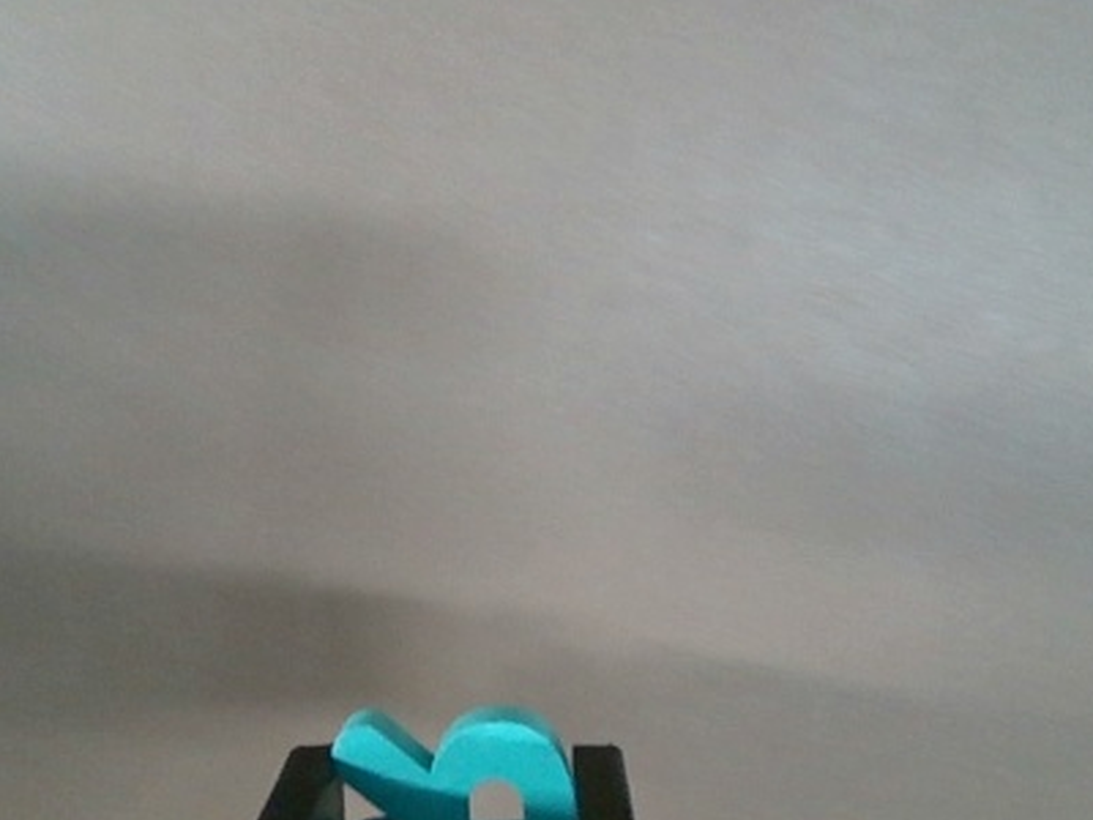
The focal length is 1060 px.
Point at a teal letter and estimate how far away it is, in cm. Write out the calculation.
Location: (452, 788)
Endpoints: (371, 805), (573, 798)
Size in pixels = sqrt((573 - 371)^2 + (805 - 798)^2) = 202 px
Real size ≈ 2.8 cm
Distance from the camera = focal length * real size / size in pixels = 1060 * 2.8 / 202 = 14.7 cm
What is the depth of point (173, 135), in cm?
20.4
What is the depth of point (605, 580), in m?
0.22
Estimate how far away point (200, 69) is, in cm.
20.3
